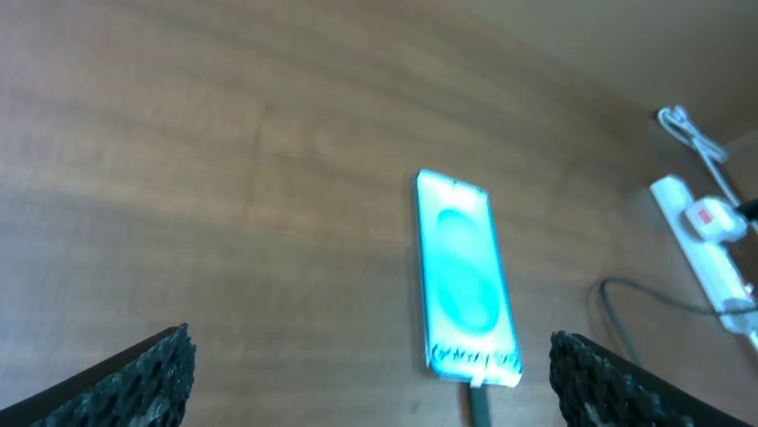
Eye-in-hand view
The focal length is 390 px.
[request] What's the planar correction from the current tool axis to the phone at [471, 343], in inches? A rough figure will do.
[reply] 2 in right / 4 in down
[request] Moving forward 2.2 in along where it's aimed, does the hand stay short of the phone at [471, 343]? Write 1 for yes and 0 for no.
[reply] 1
